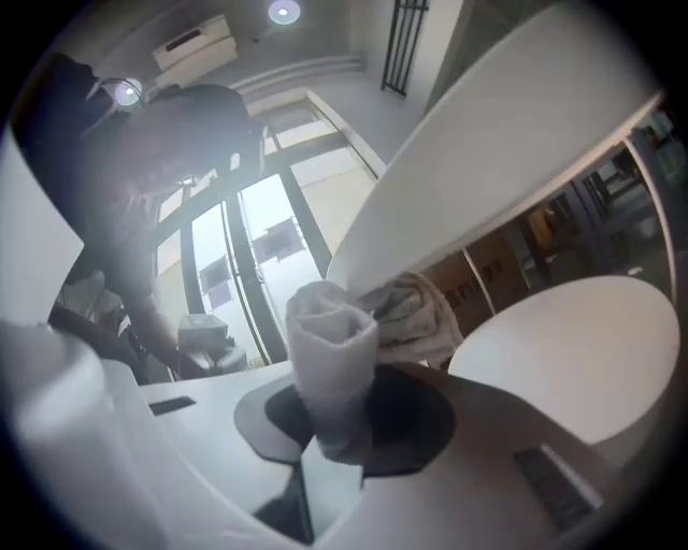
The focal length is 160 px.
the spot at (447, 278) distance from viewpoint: 0.6 m
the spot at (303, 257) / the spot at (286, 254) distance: 0.2 m
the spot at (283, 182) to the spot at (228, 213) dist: 0.9 m
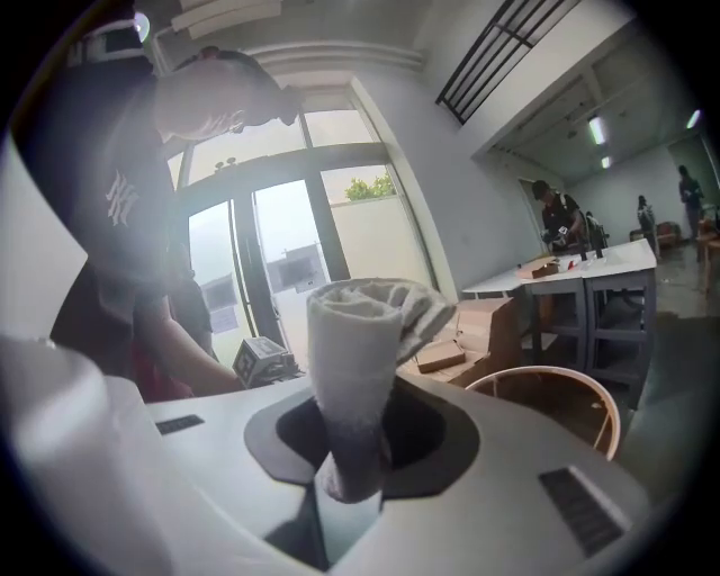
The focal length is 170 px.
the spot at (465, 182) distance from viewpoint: 1.7 m
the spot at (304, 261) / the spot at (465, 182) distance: 2.1 m
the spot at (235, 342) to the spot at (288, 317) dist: 0.6 m
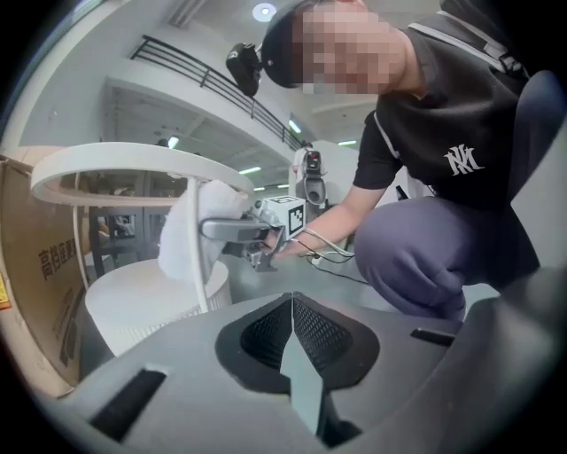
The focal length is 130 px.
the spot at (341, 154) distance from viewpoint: 3.9 m
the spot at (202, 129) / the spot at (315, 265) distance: 3.7 m
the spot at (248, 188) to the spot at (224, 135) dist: 3.6 m
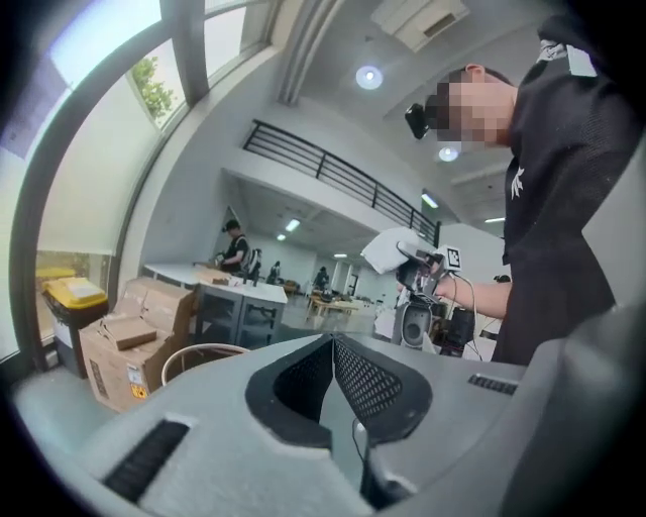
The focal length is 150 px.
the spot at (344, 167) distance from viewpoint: 3.1 m
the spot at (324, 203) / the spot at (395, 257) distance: 2.6 m
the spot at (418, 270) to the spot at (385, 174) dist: 3.9 m
